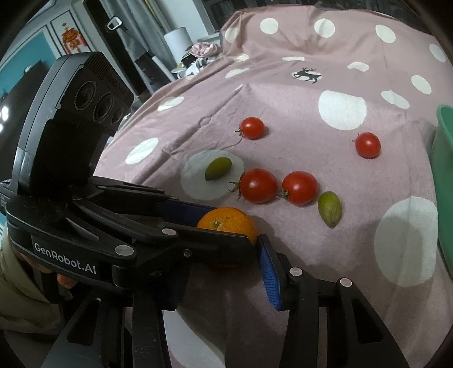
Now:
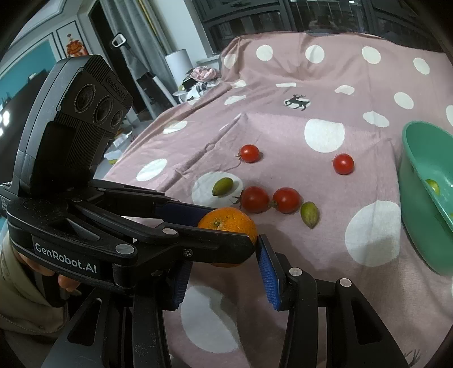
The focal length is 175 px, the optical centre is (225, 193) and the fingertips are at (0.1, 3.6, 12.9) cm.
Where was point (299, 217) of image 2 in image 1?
[315, 212]
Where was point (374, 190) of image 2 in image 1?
[407, 182]
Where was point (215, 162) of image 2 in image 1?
[210, 139]
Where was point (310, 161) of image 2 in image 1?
[327, 139]
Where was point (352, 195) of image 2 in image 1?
[380, 186]
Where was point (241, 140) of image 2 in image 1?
[242, 113]
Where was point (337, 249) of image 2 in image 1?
[364, 259]
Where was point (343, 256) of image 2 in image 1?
[371, 267]
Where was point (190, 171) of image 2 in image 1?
[180, 150]
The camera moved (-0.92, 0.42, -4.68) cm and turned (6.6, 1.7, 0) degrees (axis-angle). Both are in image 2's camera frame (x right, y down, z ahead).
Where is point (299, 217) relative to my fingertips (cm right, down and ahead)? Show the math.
Match in image 1: (315, 212)
Lens distortion: large, but it mostly cancels out here
With the camera's turn undone = (315, 212) rotated by (-6.6, -1.7, 0) degrees = (310, 232)
Parallax in y = 232 - 217 = 15 px
Pixels from centre = 232 - 193 = 39 px
Depth = (focal length * move down - pixels from centre * move ahead) / parallax = (175 * 0.42 - 39 * (-4.68)) / 15 = (73.5 - (-182.52)) / 15 = 256.02 / 15 = 17.1 cm
Right of the camera ≈ 7.7 cm
Down from the camera ≈ 2.5 cm
From the fingertips = (right, down, depth) - fingertips = (7.7, 2.5, 17.1) - (0.1, 3.6, 12.9) = (7.6, -1.1, 4.2) cm
Between the fingers? no
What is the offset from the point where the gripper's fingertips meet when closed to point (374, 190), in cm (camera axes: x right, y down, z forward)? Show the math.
Match in image 1: (407, 182)
Lens distortion: too large to triangulate
Estimated depth ≈ 13.9 cm
Right of the camera ≈ 16.4 cm
Down from the camera ≈ -0.4 cm
From the fingertips = (right, down, depth) - fingertips = (16.4, -0.4, 13.9) - (0.1, 3.6, 12.9) = (16.3, -4.0, 1.0) cm
Between the fingers? no
